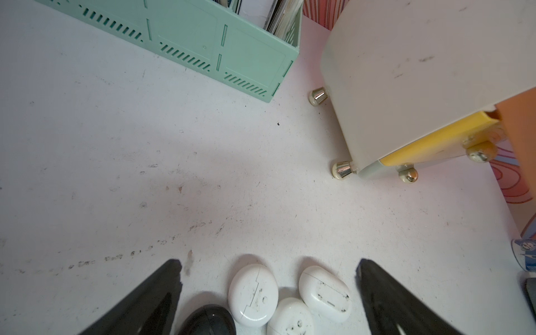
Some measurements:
Query: alignment move for the mint-green file holder near <231, 52>?
Result: left by 4 centimetres, up by 10 centimetres
Query: How far does the arm still need to advance before the fingertips are even with the mint-green file holder near <231, 52>?
Result: 19 centimetres
